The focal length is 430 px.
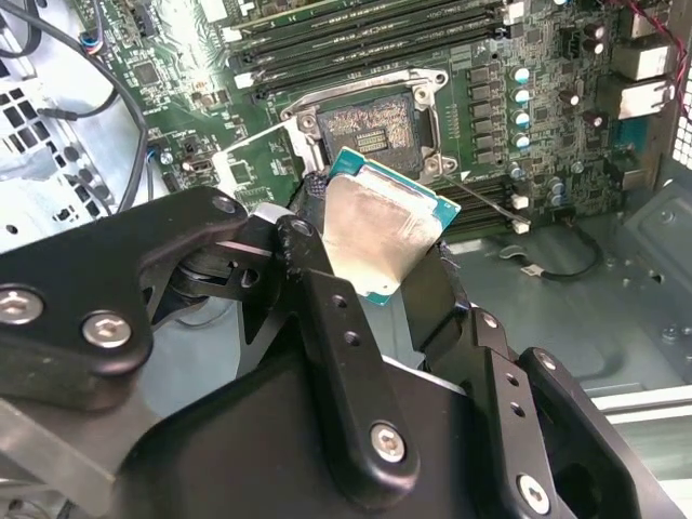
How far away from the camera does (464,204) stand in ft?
0.980

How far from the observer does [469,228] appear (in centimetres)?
30.9

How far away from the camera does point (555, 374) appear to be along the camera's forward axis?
0.106 metres

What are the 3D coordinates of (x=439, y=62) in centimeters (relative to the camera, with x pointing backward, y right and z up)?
(-24.5, 5.5, 11.2)

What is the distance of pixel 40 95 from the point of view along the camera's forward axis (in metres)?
0.271

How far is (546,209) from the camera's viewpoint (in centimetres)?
30.0

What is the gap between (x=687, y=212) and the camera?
0.719 feet

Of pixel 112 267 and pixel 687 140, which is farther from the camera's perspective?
pixel 687 140

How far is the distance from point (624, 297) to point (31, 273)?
27.3 cm

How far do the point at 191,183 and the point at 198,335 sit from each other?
108 millimetres

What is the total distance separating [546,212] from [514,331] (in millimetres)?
102

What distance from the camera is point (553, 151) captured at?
276 millimetres

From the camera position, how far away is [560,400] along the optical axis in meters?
0.099

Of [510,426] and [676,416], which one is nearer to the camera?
[510,426]

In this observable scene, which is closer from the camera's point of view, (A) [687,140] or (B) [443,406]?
(B) [443,406]

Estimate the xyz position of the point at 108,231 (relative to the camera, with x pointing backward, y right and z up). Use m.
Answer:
(-0.077, -0.042, 0.005)

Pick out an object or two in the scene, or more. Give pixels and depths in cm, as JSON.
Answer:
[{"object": "thin metal rod", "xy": [502, 210], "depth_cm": 29.1}, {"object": "socket", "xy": [373, 134], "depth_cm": 26.9}]

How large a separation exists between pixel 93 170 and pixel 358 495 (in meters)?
0.321
